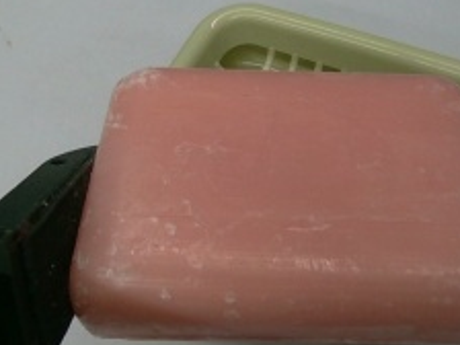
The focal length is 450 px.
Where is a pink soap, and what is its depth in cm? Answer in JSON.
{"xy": [296, 210], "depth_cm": 7.4}
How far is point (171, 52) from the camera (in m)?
0.207
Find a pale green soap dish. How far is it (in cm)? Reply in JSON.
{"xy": [249, 37], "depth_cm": 17.3}
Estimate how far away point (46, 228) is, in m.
0.070
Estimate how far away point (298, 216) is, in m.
0.073
